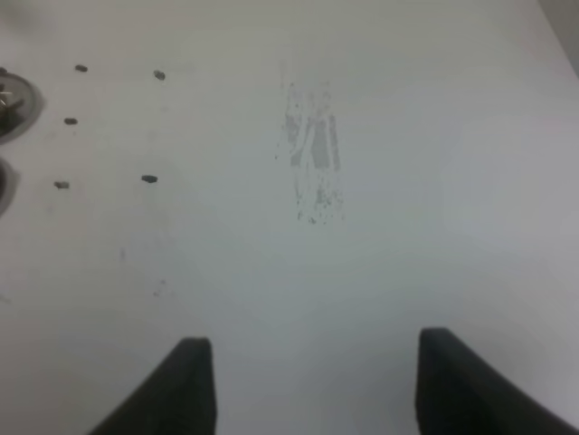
Estimate depth: the surface at column 67, row 86.
=> Around 0.525 m.
I'd like the distance from the camera to the grey scuff at pixel column 316, row 154.
=> Around 0.480 m.
Say the depth of the surface at column 87, row 21.
=> Around 0.585 m.
The surface at column 332, row 340 is it farther from camera than the surface at column 160, row 128? Reply YES or NO.
=> NO.
How far off is the surface at column 179, row 96 from whoever took this picture?
=> Around 0.520 m.
Say whether the surface at column 276, row 133 is located less than 0.7 m from the camera that shot this. Reply YES or NO.
=> YES.
